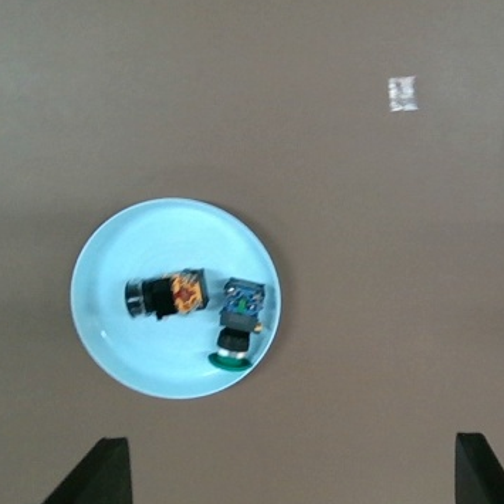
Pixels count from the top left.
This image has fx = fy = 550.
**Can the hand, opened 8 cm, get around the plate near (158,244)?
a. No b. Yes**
a

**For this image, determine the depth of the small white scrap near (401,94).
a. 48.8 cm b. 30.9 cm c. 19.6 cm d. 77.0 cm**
a

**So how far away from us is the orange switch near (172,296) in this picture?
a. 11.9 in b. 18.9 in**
b

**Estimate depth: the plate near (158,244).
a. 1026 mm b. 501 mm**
b

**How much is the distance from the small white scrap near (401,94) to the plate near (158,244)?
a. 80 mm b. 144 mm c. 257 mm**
c

